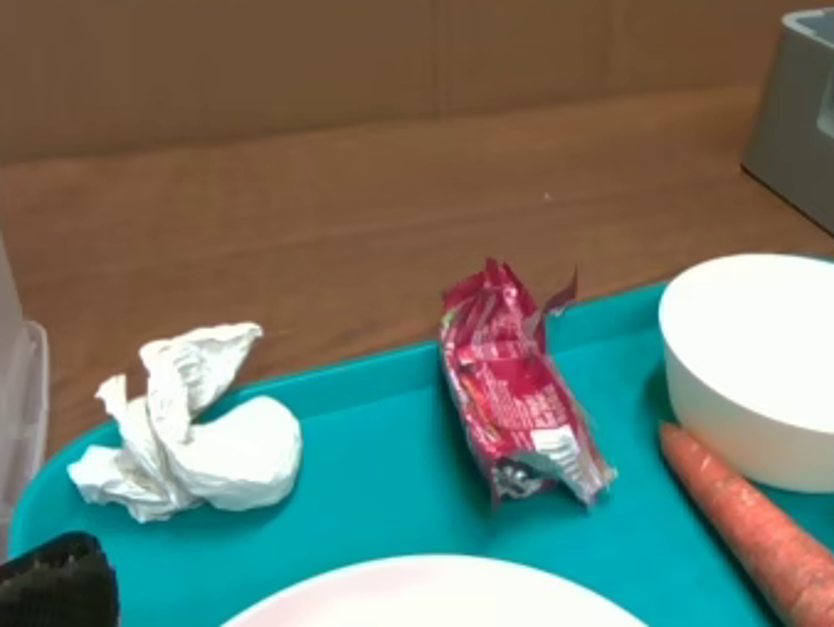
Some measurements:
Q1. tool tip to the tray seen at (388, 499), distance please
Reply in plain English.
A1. Straight-line range from the fingertips to the tray seen at (388, 499): 8.8 inches.

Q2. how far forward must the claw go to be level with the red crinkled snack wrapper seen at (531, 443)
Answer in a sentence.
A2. Counting only the direction the gripper points, the red crinkled snack wrapper seen at (531, 443) is ahead of the jaw tips by 7.6 inches.

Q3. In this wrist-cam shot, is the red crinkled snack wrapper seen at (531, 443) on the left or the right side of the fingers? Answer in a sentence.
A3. To center on the red crinkled snack wrapper seen at (531, 443), the arm must translate right.

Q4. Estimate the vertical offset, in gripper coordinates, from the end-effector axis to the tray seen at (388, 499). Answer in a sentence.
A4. The up/down offset of the tray seen at (388, 499) from the tool axis, in the end effector's frame, is 5.4 inches down.

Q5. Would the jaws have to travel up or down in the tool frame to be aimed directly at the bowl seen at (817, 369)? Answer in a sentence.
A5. In the tool frame, pointing straight at the bowl seen at (817, 369) requires the gripper to move down.

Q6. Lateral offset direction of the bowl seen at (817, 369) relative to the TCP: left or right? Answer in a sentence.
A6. Compared with the jaws, the bowl seen at (817, 369) is off to the right.

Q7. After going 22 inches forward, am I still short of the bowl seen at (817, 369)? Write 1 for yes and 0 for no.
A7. 0

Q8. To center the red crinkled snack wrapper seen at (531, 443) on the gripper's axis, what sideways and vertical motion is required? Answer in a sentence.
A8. To line the gripper up with the red crinkled snack wrapper seen at (531, 443) in its own frame, it should move 0.5 inches right and 4.8 inches down.

